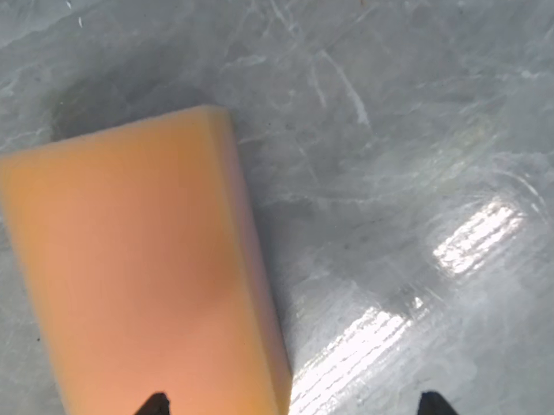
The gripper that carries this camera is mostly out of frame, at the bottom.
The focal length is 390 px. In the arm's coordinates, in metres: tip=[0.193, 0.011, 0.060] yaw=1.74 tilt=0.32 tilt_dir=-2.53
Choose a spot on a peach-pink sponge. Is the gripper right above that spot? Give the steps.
Peach-pink sponge: at (143, 275)
Going straight down, the gripper lands at: (309, 308)
Gap right in the picture: about -0.047 m
Gap up in the picture: about 0.022 m
Picture right, in the arm's axes = (cos(yaw), sin(yaw)) = (cos(1.74), sin(1.74)) = (-0.168, 0.986)
Picture up, in the arm's axes = (-sin(yaw), cos(yaw)) = (-0.986, -0.168)
Move = gap right * picture right + gap up * picture up = -0.047 * (-0.168, 0.986) + 0.022 * (-0.986, -0.168) = (-0.014, -0.050) m
New position = tip + move = (0.193, 0.011) + (-0.014, -0.050) = (0.179, -0.039) m
Length of the move = sqrt((-0.014)^2 + (-0.050)^2) = 0.052 m
Lined up (within 0.02 m)? 0.052 >= 0.02, so no
